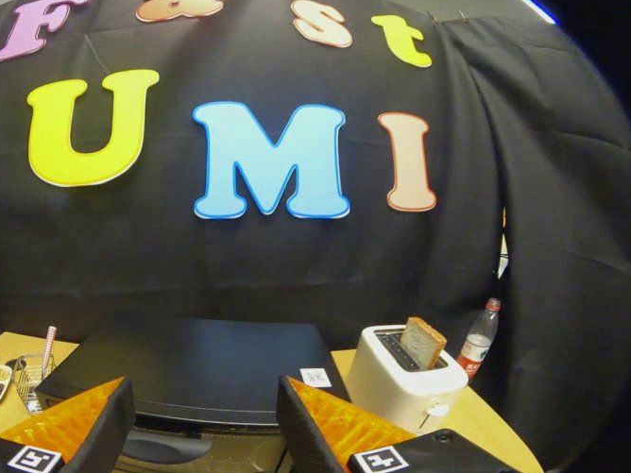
> Relative to the camera, is the surface at (8, 419) nearer than the surface at (49, 195)? Return a boolean.
true
> So how far away from us is the surface at (385, 328) in this picture, in centimeters?
50.5 centimetres
> Could you check if the surface at (116, 307) is closer to the camera than 40 centimetres? Return a boolean.
false
> Would the surface at (328, 298) be farther from the viewpoint than the surface at (173, 312)? Return a boolean.
true
> What's the camera's distance to the surface at (367, 264), in centimeters?
73.6 centimetres
